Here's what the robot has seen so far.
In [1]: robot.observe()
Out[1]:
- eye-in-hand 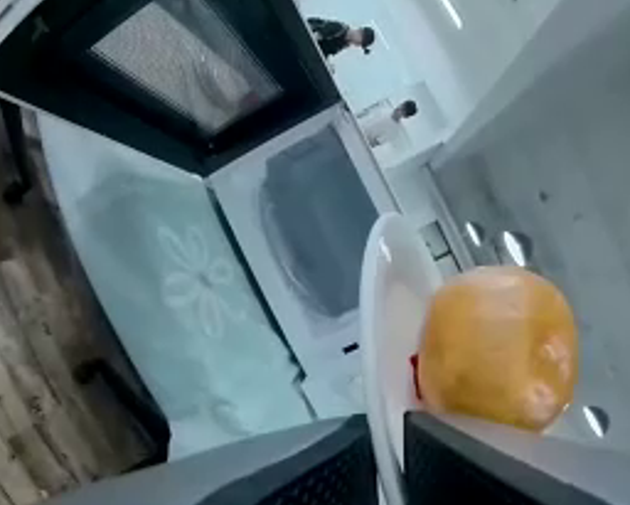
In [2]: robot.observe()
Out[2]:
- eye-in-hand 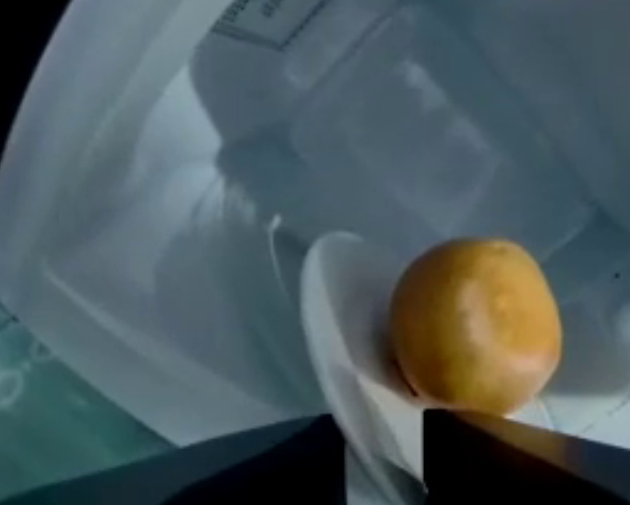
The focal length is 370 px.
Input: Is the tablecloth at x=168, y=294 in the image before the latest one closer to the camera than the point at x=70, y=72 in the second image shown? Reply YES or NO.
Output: NO
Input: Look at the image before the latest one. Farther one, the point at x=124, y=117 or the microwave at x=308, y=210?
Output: the microwave at x=308, y=210
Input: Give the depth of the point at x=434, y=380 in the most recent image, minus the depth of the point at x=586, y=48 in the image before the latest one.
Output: -130.1 cm
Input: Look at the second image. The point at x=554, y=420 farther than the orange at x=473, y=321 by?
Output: 10.2 cm
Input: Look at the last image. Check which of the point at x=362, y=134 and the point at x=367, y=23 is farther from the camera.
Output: the point at x=362, y=134
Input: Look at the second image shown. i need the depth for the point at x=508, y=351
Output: 11.2 cm
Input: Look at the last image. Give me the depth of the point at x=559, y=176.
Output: 29.5 cm
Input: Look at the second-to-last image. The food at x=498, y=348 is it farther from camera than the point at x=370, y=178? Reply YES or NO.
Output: NO
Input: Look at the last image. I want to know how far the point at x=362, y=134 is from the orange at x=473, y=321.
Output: 24.3 cm
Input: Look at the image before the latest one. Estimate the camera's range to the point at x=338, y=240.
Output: 55.0 cm
